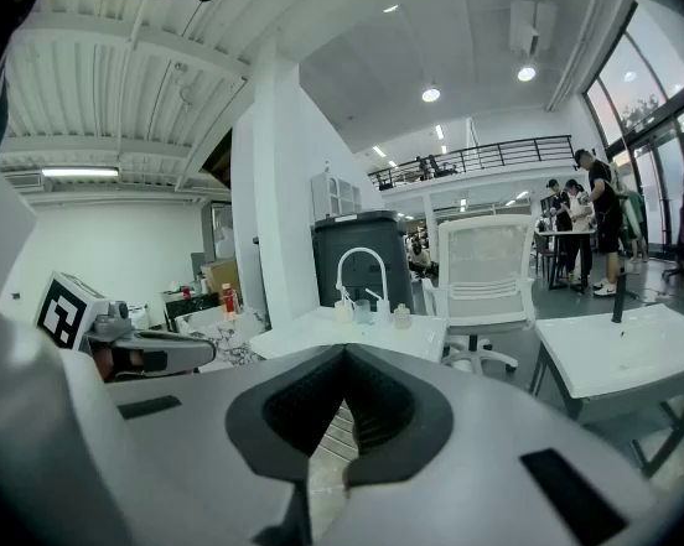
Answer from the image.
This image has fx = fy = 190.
In this image, the depth of the white office chair seen at <487, 273> is roughly 72.4 cm.
Weighing the bottle seen at <400, 315> against the surface at <434, 93> for camera distance, the nearer is the bottle seen at <400, 315>.
Looking through the camera, the surface at <285, 310> is about 99.0 cm away.
Straight-line distance, the surface at <434, 93> to the surface at <229, 164>: 527.2 cm.
The surface at <357, 276> appears at a camera distance of 108.9 cm.
